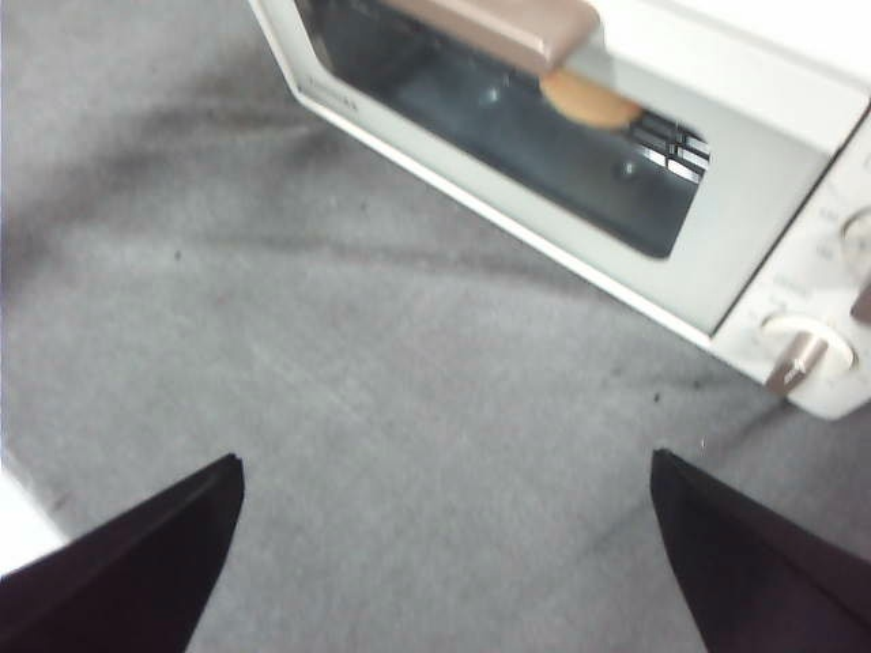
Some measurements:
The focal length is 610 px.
How far does the TCP still need to travel forward to reach the level of the handle seen at (x=531, y=34)? 100 millimeters
Give the horizontal offset in the image from the fingertips to the handle seen at (x=531, y=34). right 25 millimeters
